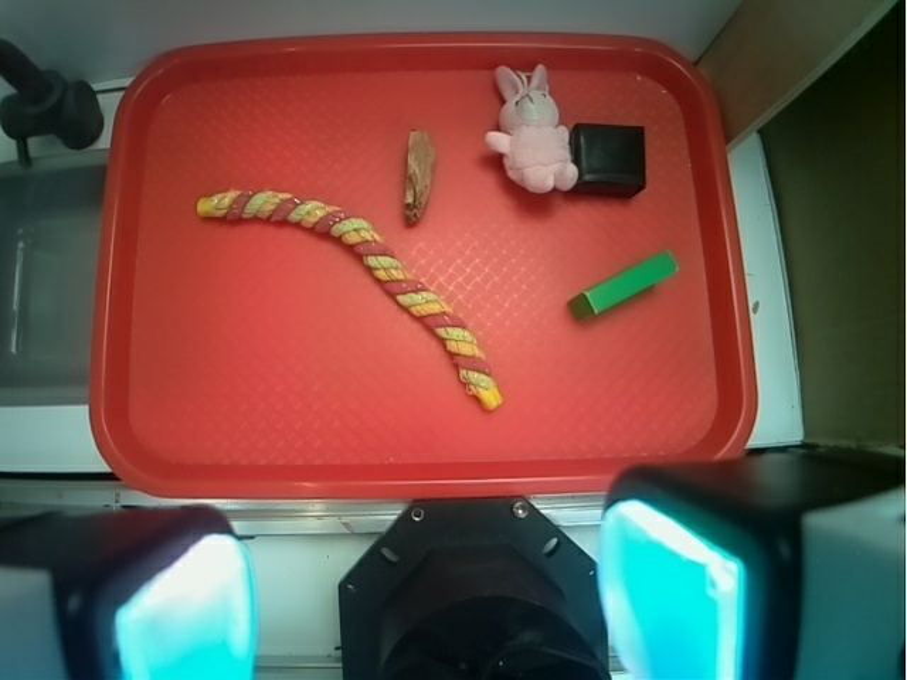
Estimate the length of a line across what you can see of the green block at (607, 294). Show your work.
True span ≈ 7.0 cm
Endpoints: (571, 313), (674, 260)
Span in the image = √((674 − 571)² + (313 − 260)²) = 116 px
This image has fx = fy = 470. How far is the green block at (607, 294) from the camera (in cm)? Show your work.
Depth = focal length × true span / span in the image = 470 × 7.0 / 116 = 28.4 cm
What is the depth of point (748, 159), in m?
0.314
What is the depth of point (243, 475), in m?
0.268
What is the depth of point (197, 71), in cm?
29.6
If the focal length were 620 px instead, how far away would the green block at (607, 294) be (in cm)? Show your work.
Depth = focal length × true span / span in the image = 620 × 7.0 / 116 = 37.4 cm
